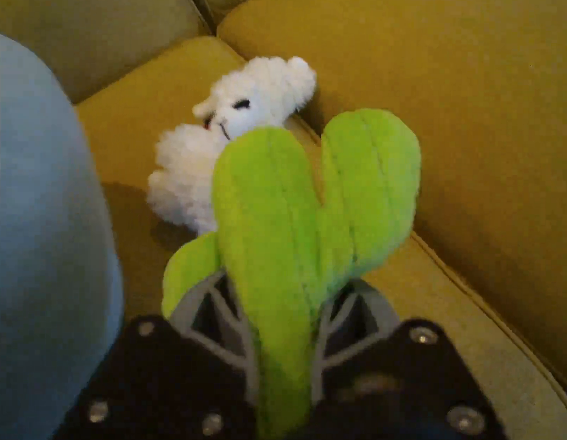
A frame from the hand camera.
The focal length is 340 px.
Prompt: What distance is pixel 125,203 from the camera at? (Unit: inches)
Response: 13.0 inches

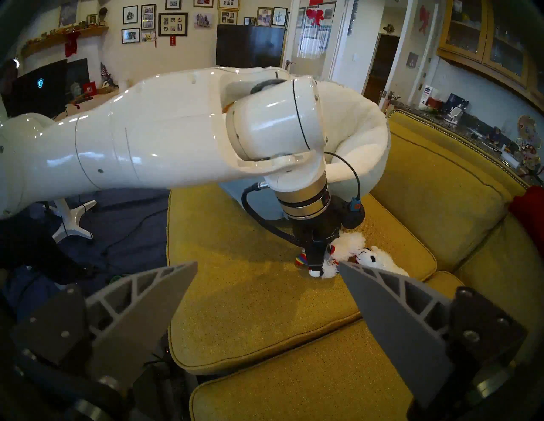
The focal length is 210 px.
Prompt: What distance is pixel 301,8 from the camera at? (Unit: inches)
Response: 111.0 inches

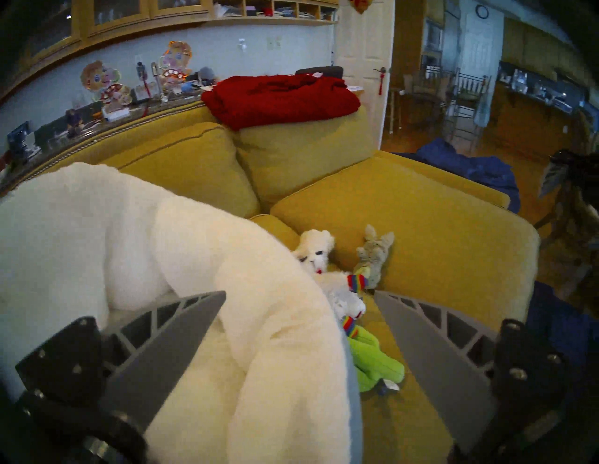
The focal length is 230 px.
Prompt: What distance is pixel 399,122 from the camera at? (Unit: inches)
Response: 127.5 inches

